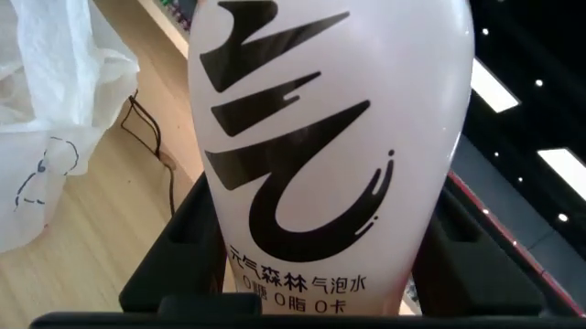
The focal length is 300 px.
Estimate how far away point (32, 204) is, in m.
0.20
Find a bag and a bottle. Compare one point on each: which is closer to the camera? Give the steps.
Bag: at (68, 60), depth ≈ 26.5 cm
Bottle: at (330, 78), depth ≈ 5.4 cm
Compare the depths: 5.4 < 26.5
Closer: bottle
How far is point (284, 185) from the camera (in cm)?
6.4
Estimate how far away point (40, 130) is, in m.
0.20
